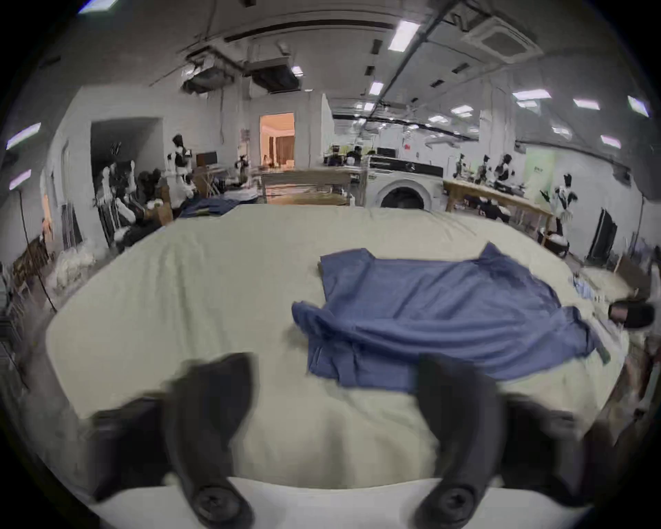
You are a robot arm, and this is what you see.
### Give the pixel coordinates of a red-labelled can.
red-labelled can not found

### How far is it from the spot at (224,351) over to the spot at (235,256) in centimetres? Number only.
29.3

